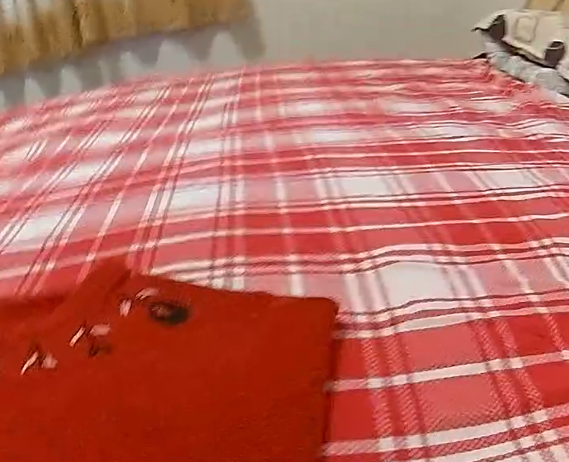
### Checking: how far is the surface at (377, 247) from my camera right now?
~37.3 cm.

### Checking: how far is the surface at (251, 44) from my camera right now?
~204.0 cm.

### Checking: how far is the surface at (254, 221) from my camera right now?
~41.9 cm.

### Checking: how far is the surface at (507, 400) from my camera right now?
~23.2 cm.

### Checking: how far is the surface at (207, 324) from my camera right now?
~28.6 cm.

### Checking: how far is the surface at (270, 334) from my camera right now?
~27.4 cm.

